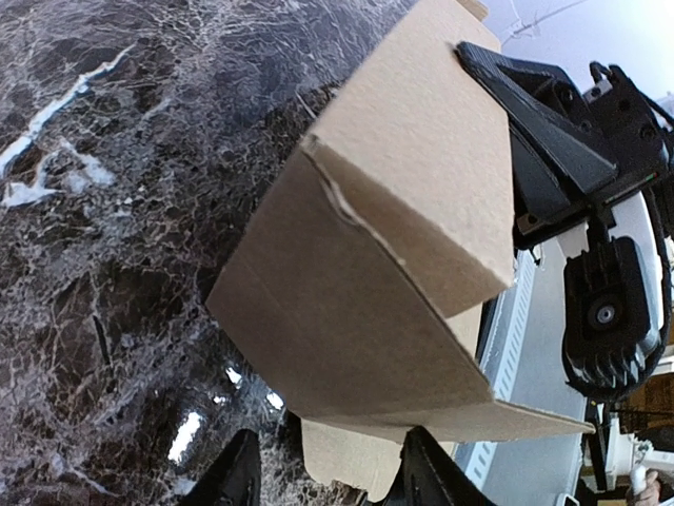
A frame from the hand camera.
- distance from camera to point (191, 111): 14.8 centimetres.
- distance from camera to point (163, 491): 10.2 centimetres.
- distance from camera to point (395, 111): 7.0 centimetres.
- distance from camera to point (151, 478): 10.1 centimetres.
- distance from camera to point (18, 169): 9.3 centimetres.
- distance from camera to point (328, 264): 6.9 centimetres.
